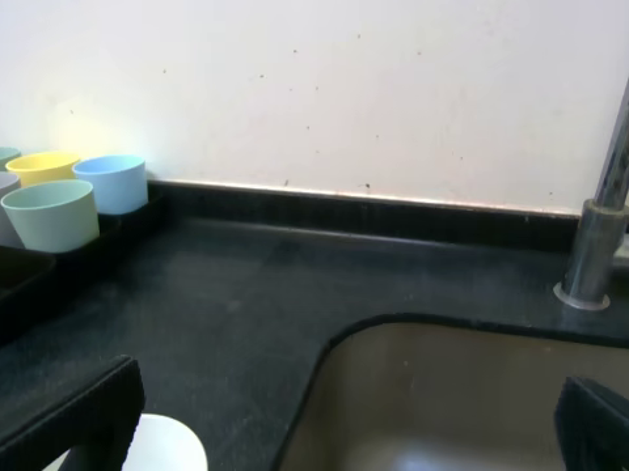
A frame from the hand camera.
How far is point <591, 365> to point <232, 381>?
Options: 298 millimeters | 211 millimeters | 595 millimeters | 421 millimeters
298 millimeters
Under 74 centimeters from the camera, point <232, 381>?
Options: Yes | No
Yes
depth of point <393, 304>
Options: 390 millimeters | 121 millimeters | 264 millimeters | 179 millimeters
390 millimeters
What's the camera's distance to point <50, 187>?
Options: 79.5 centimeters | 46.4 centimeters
46.4 centimeters
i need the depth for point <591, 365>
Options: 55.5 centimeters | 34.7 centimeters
34.7 centimeters
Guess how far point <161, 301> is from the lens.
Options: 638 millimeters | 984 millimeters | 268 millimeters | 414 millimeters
414 millimeters
